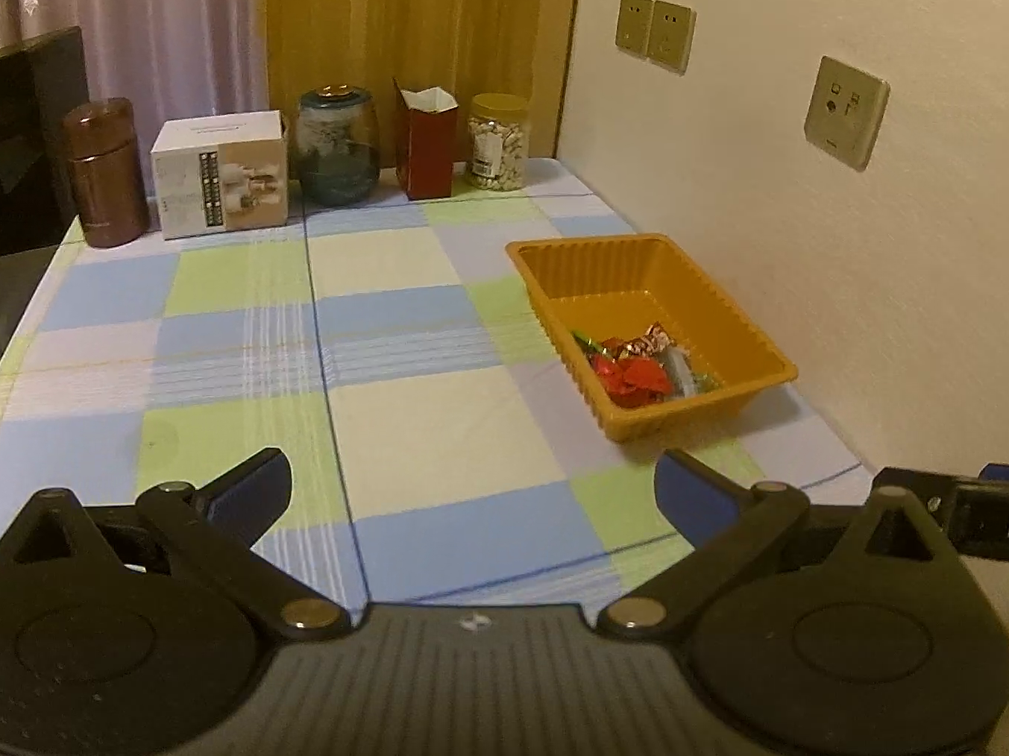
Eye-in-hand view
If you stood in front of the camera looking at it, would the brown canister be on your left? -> no
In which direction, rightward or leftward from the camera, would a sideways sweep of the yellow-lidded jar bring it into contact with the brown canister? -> leftward
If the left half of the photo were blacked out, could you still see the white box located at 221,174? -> no
